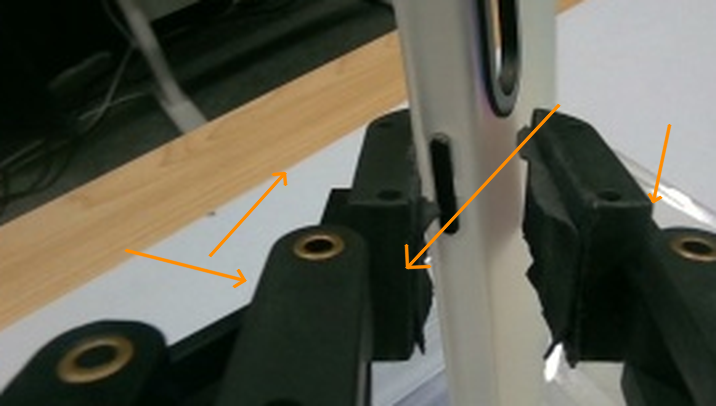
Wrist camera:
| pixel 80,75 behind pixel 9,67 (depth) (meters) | 0.3 |
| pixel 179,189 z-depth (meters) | 0.3 |
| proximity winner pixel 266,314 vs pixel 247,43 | pixel 266,314 |
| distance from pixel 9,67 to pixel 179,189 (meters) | 1.3 |
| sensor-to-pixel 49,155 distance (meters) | 1.6 |
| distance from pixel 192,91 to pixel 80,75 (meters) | 0.4 |
